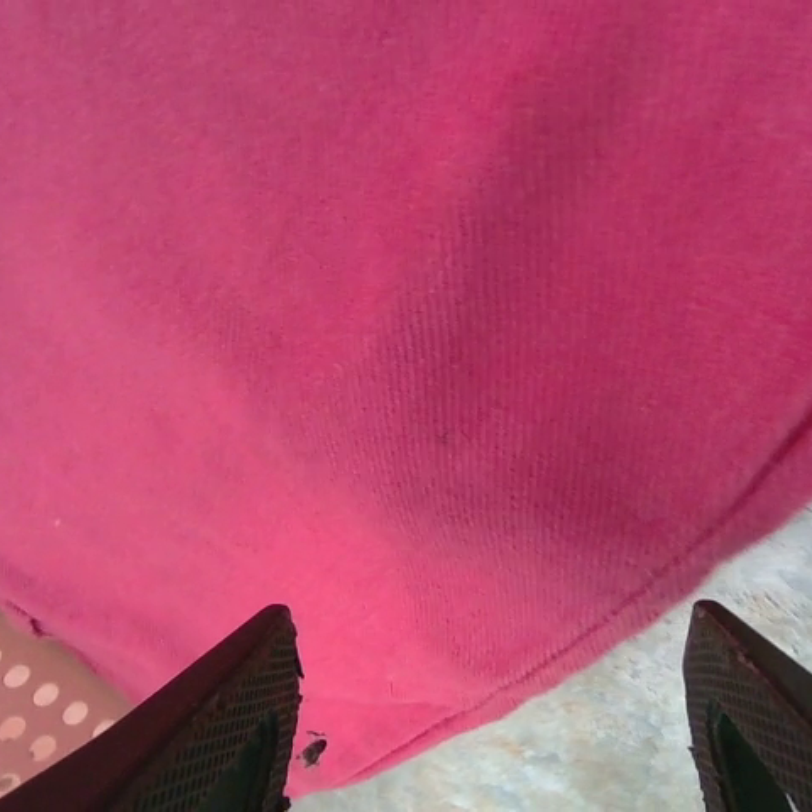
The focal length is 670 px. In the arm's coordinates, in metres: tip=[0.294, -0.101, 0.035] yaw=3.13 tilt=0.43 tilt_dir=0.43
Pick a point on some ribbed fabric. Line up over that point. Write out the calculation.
Ribbed fabric: pixel (432, 325)
Spot straight below the gripper: (542, 530)
Error right in the image: about -0.018 m
Error up in the image: about 0.035 m
Image right, in the arm's axes = (cos(yaw), sin(yaw)) = (cos(3.13), sin(3.13)) = (-1.000, 0.012)
Image up, in the arm's axes = (-sin(yaw), cos(yaw)) = (-0.012, -1.000)
Move = error right * image right + error up * image up = -0.018 * (-1.000, 0.012) + 0.035 * (-0.012, -1.000) = (0.018, -0.035) m
Target = tip + move = (0.294, -0.101) + (0.018, -0.035) = (0.312, -0.136) m
Length of the move = sqrt(0.018^2 + (-0.035)^2) = 0.039 m
Lined up already (within 0.02 m)? 0.039 >= 0.02, so no
